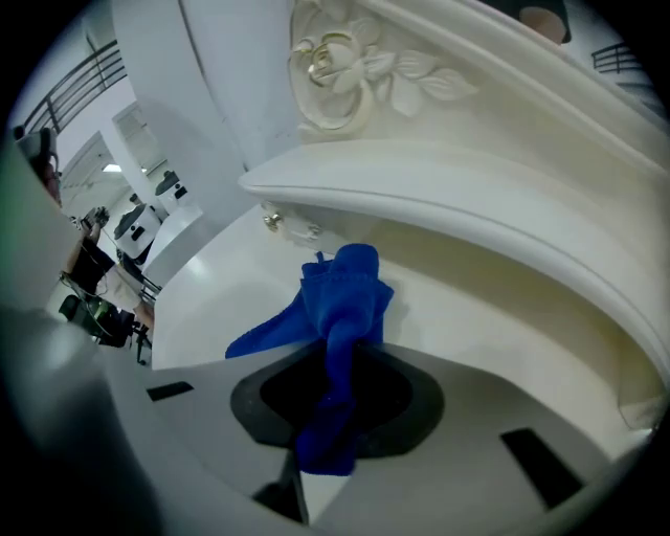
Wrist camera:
camera to the cloth near (347, 303) distance pls -> 10.0 cm
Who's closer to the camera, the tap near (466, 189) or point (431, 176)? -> not visible
Does the photo show a ledge? -> yes
What's the camera's distance to point (219, 227)? -> 58.6 cm
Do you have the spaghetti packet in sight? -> no
Now find how far point (439, 305) is from point (398, 310). -> 3.6 cm
